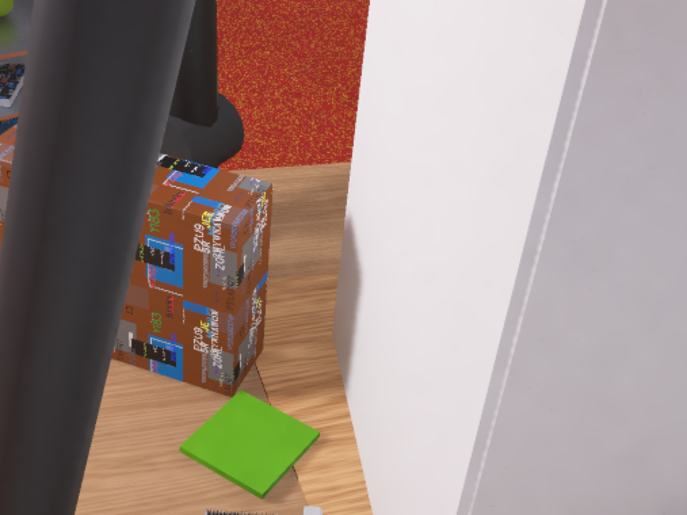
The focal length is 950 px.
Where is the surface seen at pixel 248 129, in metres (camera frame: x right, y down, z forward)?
(-0.278, -0.375, 2.785)

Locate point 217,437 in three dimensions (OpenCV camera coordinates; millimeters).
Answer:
(-91, 130, 686)

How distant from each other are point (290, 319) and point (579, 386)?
1.382 ft

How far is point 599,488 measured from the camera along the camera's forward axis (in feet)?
1.511

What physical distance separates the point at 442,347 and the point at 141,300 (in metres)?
0.299

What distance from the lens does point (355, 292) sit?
2.287 ft

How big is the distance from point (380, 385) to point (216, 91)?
1.086 ft

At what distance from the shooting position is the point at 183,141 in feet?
2.650

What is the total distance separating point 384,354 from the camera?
23.96 inches

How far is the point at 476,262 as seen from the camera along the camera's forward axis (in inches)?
16.72

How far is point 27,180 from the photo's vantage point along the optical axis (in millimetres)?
291

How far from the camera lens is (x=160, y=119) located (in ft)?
0.951

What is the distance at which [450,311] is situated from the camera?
0.464 meters

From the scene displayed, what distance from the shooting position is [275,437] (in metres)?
0.692

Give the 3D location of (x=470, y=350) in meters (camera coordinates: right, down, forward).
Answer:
(0.058, 0.042, 0.434)
